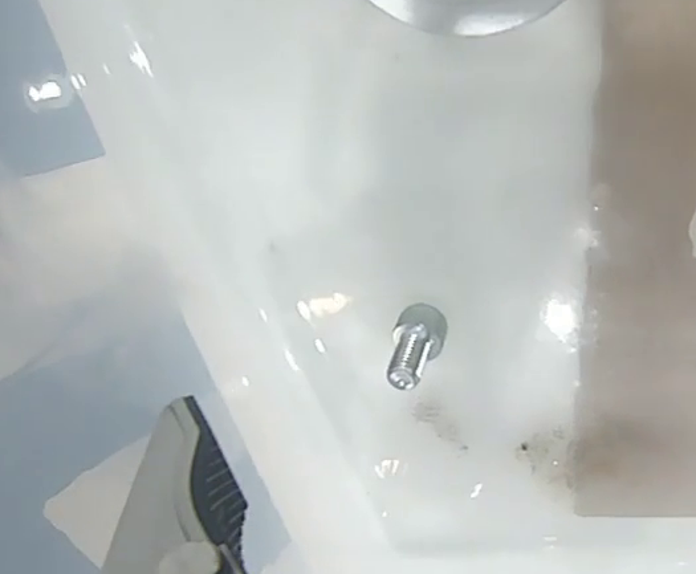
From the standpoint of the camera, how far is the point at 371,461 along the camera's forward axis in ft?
0.64

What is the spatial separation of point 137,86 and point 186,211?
0.091 feet

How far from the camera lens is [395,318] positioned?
6.43 inches

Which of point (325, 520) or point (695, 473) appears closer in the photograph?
point (695, 473)

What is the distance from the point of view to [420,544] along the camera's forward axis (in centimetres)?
21.6

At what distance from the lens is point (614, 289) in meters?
0.14

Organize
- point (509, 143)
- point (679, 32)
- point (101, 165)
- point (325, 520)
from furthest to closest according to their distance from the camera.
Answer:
point (325, 520) > point (101, 165) > point (509, 143) > point (679, 32)

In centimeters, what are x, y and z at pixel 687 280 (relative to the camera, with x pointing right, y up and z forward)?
(8.1, 0.3, 13.7)

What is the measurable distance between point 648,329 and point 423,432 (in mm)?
72

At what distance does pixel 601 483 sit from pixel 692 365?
0.174 feet

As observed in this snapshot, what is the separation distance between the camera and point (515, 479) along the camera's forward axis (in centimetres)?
18.7

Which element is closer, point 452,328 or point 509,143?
point 509,143

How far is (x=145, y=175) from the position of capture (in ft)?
0.51

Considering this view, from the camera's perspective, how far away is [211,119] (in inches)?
5.70

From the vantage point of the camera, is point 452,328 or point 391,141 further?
point 452,328

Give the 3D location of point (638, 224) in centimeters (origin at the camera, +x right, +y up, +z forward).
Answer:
(6.5, 1.5, 13.2)

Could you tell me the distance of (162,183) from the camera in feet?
0.51

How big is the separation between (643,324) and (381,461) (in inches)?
3.60

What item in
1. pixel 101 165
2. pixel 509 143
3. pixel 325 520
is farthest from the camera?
pixel 325 520

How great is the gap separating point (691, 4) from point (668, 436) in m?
0.11

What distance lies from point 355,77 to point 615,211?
6.1 centimetres

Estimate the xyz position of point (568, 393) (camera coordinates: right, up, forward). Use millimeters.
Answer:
(62, -28, 163)

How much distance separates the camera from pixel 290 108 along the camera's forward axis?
139mm
